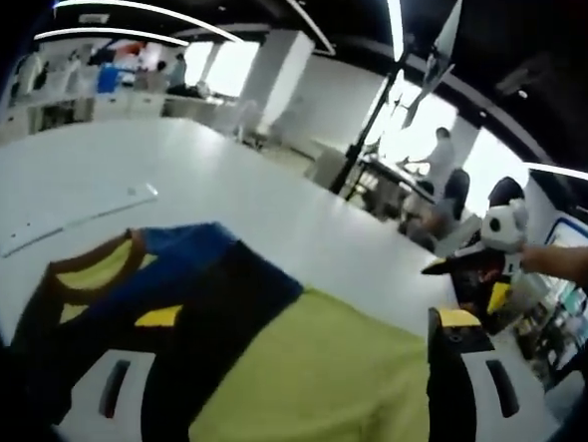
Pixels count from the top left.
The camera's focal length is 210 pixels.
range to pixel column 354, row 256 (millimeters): 348
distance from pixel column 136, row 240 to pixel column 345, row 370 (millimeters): 253
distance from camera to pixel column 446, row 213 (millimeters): 1256
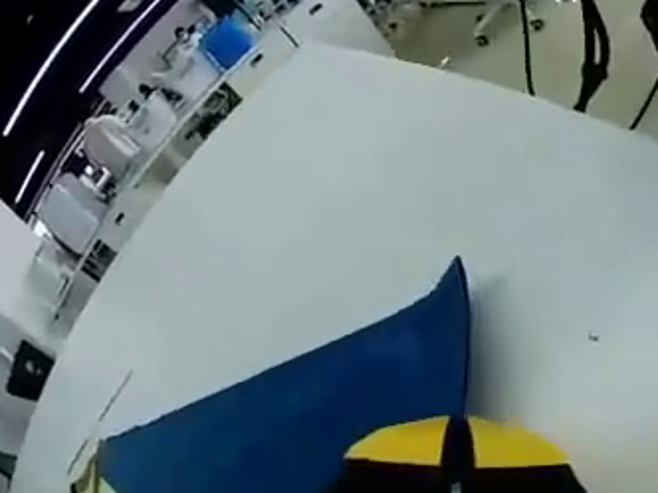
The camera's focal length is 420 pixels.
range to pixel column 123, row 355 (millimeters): 548
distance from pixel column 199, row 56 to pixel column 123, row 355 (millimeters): 1982
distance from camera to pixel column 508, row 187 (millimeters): 211
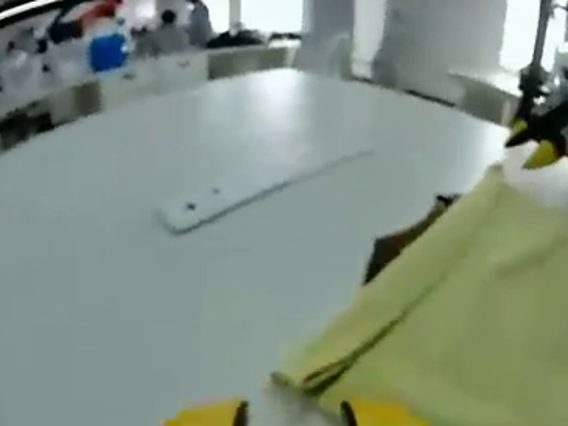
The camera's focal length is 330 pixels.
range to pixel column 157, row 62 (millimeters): 1909
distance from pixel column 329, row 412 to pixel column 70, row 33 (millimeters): 5999
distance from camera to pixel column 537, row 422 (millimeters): 109
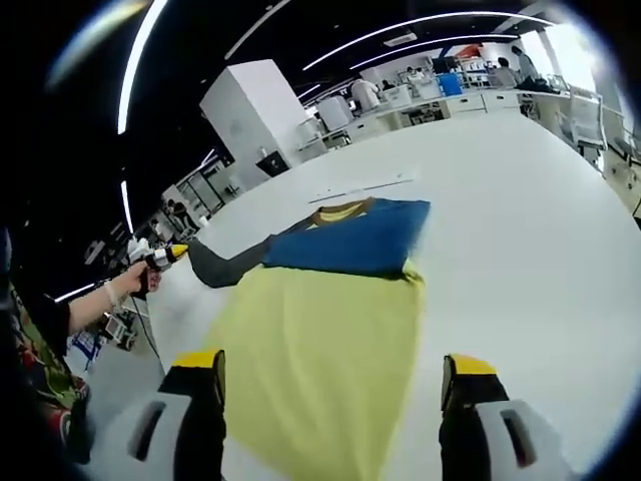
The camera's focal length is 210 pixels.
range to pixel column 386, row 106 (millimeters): 1930
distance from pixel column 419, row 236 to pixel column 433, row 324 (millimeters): 130
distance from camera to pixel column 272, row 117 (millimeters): 2381
